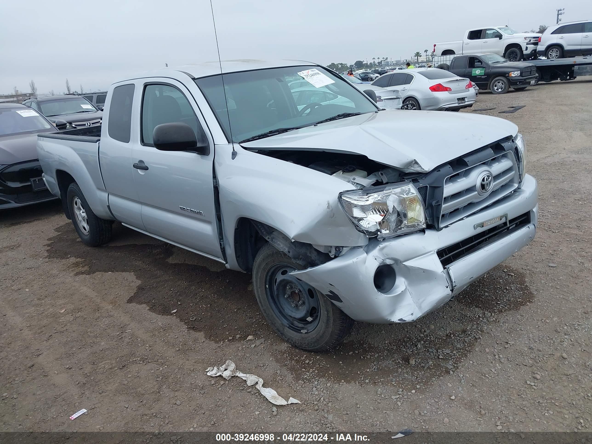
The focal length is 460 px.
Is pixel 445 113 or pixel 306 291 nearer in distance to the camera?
pixel 306 291

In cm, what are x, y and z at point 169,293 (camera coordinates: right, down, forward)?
(-116, 65, 421)

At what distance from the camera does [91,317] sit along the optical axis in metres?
3.92

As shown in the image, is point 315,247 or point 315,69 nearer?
point 315,247

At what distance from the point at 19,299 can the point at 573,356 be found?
4.62 metres

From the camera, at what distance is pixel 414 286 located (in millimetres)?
2506

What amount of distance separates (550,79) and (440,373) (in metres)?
18.4

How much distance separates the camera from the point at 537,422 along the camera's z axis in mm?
2309

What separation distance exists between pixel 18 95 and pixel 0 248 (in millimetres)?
30243

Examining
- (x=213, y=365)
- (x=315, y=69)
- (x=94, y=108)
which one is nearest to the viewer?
(x=213, y=365)

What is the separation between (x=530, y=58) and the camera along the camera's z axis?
20500mm

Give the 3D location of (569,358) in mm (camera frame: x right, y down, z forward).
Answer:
(1625, 812, 2732)

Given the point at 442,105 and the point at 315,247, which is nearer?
the point at 315,247

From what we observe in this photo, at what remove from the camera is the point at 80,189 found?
5.19 metres

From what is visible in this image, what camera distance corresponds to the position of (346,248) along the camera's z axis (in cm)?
251

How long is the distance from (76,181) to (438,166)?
4084 mm

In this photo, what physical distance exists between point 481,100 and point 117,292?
14.2 meters

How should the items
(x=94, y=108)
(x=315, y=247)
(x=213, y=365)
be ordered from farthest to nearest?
(x=94, y=108)
(x=213, y=365)
(x=315, y=247)

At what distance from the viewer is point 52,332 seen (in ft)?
12.2

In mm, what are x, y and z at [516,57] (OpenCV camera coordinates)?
(9865, -7374, 20562)

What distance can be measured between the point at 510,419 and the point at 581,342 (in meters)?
0.89

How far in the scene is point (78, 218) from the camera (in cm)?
557

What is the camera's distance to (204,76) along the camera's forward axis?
11.9 ft
